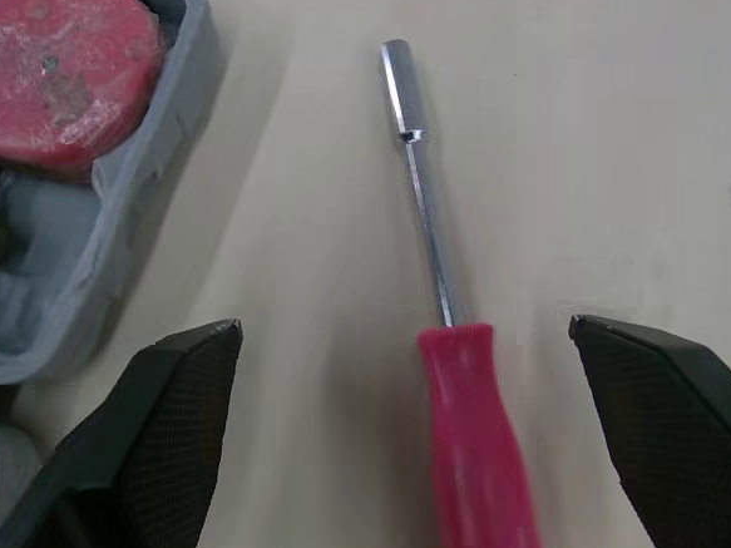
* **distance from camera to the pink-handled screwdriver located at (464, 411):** 4.3 in
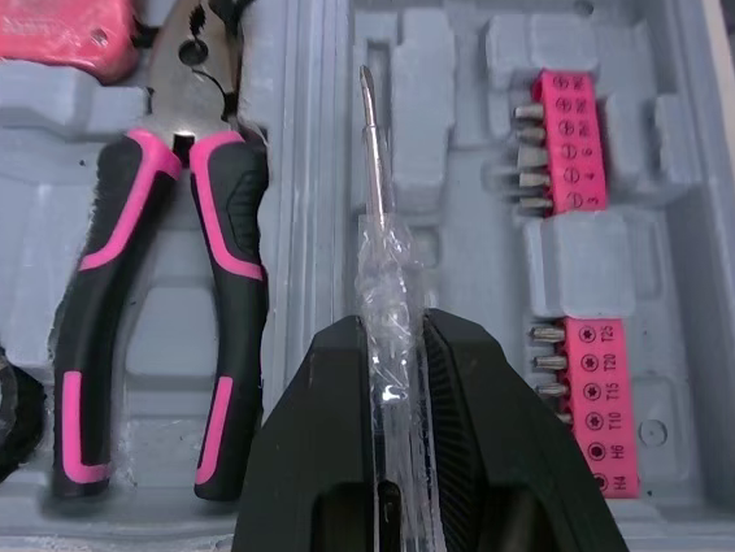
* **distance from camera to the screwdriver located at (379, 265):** 4.2 in
